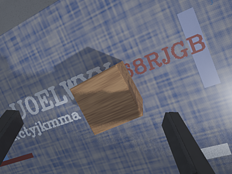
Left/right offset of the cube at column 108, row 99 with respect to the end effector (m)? right: 0.011 m
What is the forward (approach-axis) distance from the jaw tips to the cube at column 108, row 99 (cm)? 2.9 cm
